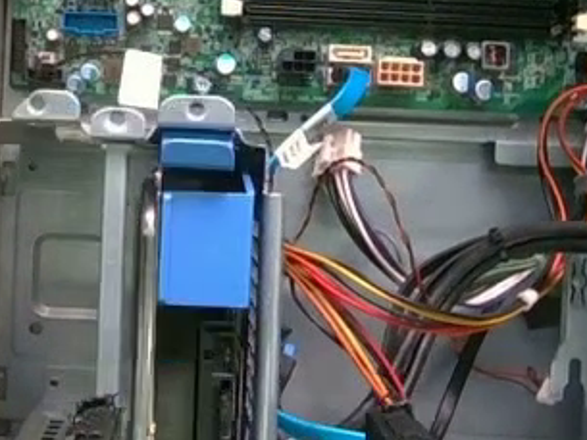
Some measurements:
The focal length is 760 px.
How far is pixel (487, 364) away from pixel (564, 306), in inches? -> 2.7
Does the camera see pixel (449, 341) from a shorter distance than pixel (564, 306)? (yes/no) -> No.
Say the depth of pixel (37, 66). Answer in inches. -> 11.7
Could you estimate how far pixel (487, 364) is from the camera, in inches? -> 14.0
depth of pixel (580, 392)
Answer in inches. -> 11.9
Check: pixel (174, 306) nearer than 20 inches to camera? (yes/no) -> Yes.
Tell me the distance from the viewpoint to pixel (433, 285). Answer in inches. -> 11.5
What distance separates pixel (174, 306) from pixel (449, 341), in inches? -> 7.7
